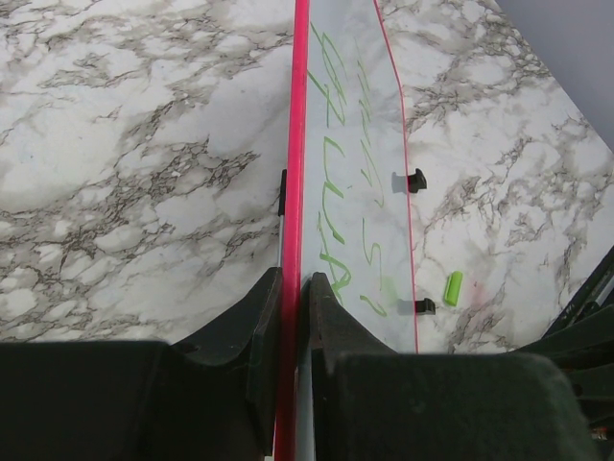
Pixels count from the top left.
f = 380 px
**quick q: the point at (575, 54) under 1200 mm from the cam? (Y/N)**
Y

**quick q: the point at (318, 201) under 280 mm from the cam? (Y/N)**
Y

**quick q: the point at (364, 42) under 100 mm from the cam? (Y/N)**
N

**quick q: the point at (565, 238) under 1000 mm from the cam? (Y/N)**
Y

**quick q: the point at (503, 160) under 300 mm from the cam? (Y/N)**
N

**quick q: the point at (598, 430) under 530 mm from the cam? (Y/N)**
Y

